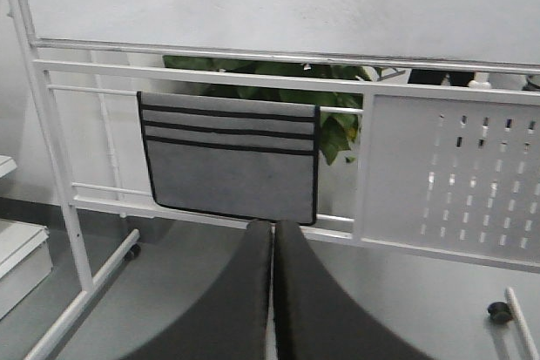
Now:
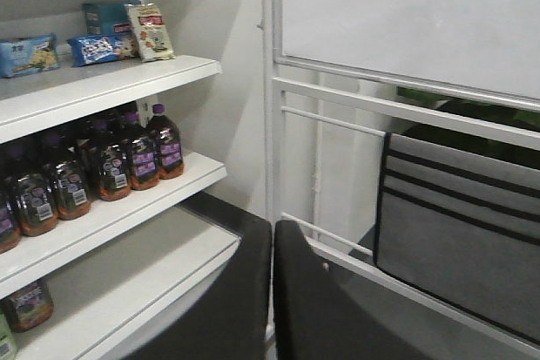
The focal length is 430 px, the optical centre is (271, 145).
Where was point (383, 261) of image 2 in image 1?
[160, 197]
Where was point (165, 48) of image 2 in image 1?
out of view
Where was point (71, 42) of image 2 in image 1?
out of view
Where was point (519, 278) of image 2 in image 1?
[245, 178]
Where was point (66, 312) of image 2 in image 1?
out of view
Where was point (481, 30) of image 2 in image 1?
[177, 4]
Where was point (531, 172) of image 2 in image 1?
[235, 101]
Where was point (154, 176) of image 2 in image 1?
out of view
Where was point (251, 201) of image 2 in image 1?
[54, 194]
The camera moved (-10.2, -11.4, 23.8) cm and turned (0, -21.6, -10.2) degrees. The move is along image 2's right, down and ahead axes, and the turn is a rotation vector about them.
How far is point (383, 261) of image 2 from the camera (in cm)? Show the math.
In image 1: (160, 197)
Lens distortion: small
Without the rotation = (160, 197) rotated by (0, 21.6, 10.2) degrees = (317, 190)
Parallax in y = 190 − 261 = -71 px
Pixels from centre = 190 − 145 = 45 px
Depth = (focal length × move down − pixels from centre × move ahead) ÷ parallax = (430 × (-11.4) − 45 × 23.8) ÷ (-71) = (-4902 − 1071) ÷ (-71) = -5973 ÷ (-71) = 84.1 cm
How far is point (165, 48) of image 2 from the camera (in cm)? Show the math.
In image 1: out of view, so can't triangulate
Depth by eye ≈ 115.1 cm
